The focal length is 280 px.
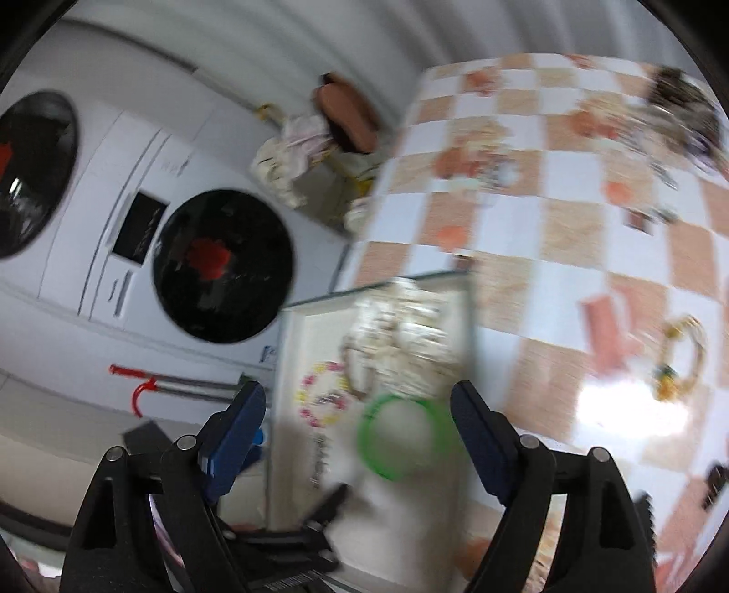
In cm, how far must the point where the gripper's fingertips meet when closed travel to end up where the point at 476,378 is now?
11.3

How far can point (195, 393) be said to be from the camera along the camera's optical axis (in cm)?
62.2

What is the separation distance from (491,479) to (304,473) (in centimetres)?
26.5

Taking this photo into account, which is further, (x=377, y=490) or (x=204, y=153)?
(x=204, y=153)

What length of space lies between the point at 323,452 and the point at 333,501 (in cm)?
10.1

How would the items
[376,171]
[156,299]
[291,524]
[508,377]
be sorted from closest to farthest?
[508,377] → [291,524] → [156,299] → [376,171]

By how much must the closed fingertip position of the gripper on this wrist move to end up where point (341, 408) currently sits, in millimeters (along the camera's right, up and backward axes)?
(-18, -60, -142)

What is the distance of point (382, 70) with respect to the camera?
0.53 m

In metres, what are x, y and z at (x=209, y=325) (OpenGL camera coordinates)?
(-0.467, -0.045, -0.800)

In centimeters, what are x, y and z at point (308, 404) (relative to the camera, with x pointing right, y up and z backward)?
(-5.4, -10.4, -29.9)

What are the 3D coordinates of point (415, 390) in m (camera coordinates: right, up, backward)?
(0.045, -0.061, -0.209)

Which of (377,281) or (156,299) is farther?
(156,299)

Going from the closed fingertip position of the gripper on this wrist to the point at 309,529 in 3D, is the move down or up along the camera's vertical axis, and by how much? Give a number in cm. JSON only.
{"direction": "down", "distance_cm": 10.6}

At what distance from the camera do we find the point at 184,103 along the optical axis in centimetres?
68.0

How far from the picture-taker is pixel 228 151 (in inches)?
34.11

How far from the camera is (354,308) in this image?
29.9 cm

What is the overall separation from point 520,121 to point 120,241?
90.6 centimetres

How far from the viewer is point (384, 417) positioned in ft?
0.78

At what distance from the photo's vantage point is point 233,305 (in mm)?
846

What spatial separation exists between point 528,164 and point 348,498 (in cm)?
38.2

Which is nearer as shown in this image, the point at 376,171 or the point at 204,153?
the point at 204,153

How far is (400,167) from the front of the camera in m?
0.33

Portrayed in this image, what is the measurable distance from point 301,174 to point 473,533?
0.81m

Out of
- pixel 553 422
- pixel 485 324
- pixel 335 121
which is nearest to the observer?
pixel 553 422

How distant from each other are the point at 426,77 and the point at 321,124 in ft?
1.43

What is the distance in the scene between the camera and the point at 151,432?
0.14 metres

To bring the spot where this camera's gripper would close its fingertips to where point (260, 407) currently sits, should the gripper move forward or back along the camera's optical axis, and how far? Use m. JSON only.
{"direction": "back", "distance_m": 0.027}
